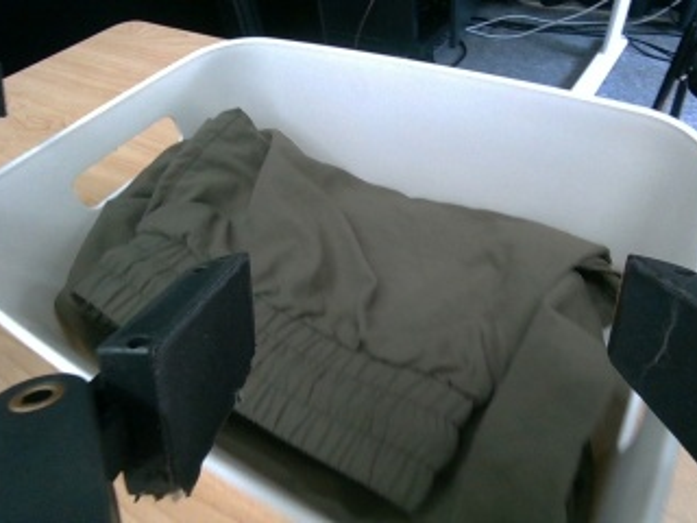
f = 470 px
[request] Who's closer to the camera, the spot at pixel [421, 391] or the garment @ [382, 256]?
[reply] the spot at pixel [421, 391]
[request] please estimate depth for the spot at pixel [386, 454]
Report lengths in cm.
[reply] 16.9 cm
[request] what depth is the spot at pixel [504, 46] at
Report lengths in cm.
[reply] 171.7 cm
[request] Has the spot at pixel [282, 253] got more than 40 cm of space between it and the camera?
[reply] no
